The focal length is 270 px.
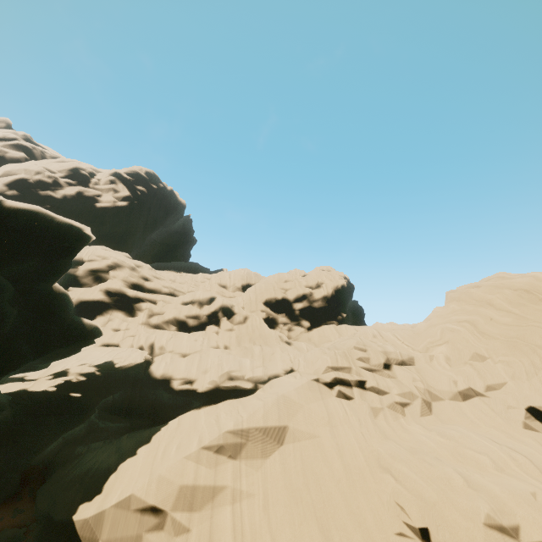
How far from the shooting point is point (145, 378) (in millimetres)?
22672

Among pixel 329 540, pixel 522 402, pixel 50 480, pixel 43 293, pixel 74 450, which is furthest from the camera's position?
pixel 74 450

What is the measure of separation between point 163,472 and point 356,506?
9855mm

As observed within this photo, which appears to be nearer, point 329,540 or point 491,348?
point 329,540

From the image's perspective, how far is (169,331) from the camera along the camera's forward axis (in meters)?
28.3

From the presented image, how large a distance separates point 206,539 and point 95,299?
25280mm

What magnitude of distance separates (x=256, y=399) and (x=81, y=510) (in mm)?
10802

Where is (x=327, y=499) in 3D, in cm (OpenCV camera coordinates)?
(277, 1122, 1333)

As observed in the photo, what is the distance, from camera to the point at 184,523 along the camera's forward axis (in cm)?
1298

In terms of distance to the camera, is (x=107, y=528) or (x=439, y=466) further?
(x=107, y=528)

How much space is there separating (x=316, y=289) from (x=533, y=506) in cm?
2841

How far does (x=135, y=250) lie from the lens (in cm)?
5966

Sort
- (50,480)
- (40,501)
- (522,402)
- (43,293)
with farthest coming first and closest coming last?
(50,480), (40,501), (522,402), (43,293)

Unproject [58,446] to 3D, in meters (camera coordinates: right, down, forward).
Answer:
(-18.16, 14.98, 23.11)

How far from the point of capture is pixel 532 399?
1518cm

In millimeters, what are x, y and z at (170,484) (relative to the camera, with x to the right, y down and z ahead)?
(-5138, 10948, 13875)

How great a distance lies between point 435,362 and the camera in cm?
1995

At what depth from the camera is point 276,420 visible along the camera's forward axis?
1648 cm

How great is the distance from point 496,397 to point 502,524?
829 cm

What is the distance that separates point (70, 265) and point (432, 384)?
21.8 meters

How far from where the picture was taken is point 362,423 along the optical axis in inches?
658

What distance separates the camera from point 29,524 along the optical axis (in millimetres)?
17484
